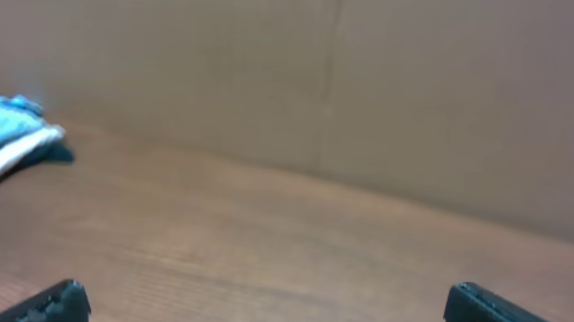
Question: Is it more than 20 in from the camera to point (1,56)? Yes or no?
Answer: yes

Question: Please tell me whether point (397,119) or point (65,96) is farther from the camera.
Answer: point (65,96)

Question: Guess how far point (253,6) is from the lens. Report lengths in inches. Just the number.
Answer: 22.1

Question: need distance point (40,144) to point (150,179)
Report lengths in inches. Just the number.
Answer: 8.1

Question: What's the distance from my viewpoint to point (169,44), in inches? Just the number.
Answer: 24.8

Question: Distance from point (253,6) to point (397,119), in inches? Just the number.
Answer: 10.9

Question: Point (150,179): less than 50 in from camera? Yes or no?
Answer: yes

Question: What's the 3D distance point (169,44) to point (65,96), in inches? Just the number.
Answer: 11.5

